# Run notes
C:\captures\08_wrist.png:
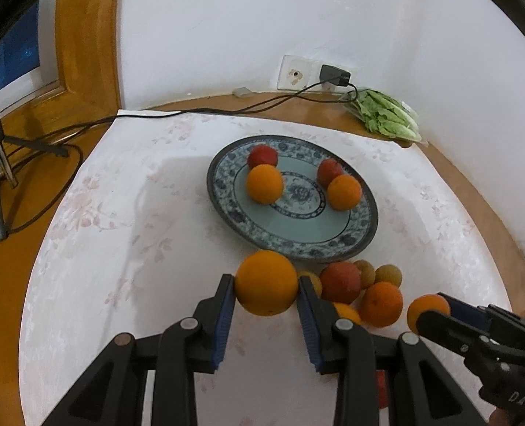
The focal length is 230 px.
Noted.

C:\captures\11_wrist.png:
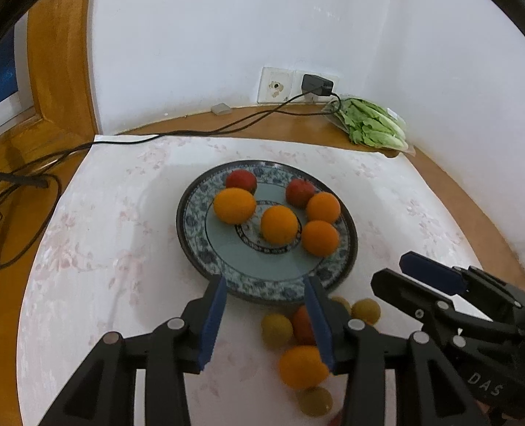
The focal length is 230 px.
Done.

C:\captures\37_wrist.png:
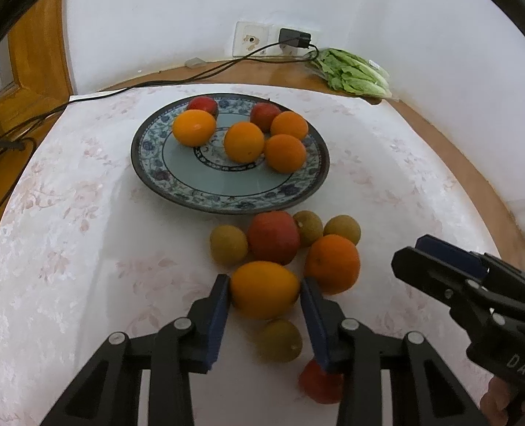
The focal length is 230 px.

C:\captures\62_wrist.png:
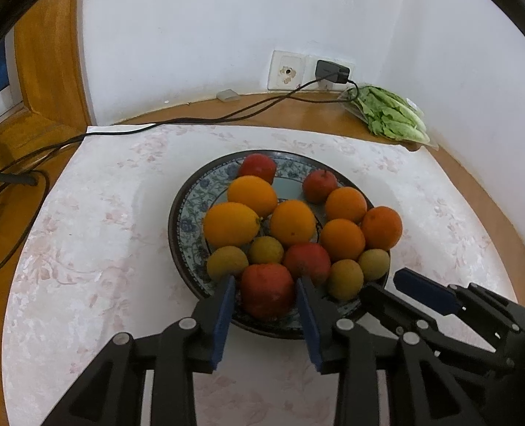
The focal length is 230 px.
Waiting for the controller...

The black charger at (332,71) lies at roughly 15 inches from the camera.
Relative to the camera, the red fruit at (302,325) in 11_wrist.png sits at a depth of 5 inches.
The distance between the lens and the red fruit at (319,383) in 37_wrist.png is 3 inches.
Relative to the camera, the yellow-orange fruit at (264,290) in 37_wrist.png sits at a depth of 4 inches.
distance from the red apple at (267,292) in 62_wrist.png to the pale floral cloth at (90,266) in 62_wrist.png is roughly 5 inches
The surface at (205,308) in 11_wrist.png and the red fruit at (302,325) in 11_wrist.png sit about 3 inches from each other.
